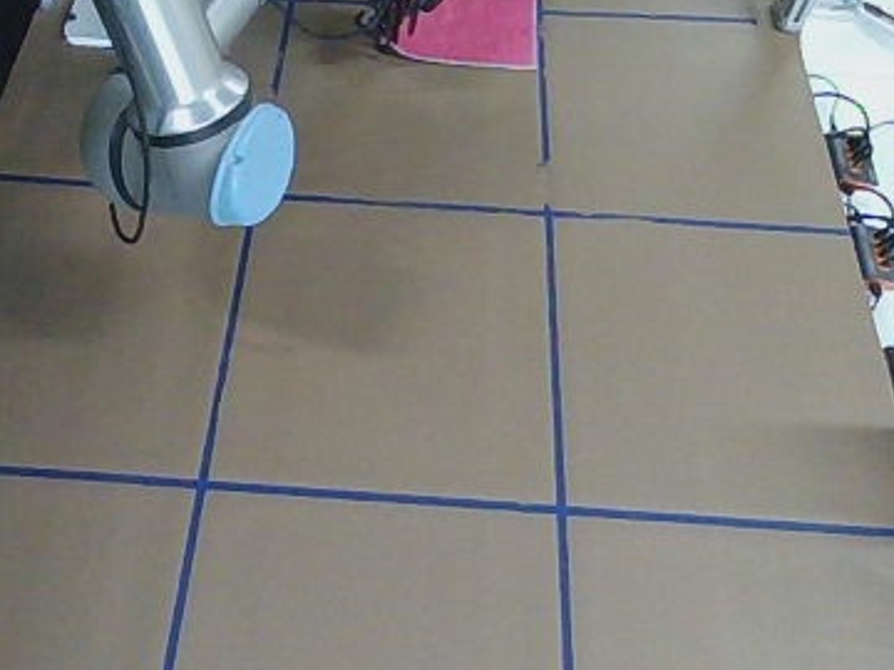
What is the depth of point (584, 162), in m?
1.29
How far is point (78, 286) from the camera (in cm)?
116.4
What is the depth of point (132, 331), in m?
1.13
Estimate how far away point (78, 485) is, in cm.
102.0
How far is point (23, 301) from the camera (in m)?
1.15
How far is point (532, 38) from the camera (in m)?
1.42
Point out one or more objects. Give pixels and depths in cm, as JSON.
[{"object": "pink and grey towel", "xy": [487, 16], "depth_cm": 144.8}, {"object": "orange connector box one", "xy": [853, 155], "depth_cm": 137.4}, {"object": "orange connector box two", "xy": [875, 236], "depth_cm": 129.0}]
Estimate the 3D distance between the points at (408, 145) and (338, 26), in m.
0.26
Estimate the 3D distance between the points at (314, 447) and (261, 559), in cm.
13.6
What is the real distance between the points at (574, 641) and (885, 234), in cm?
75.2
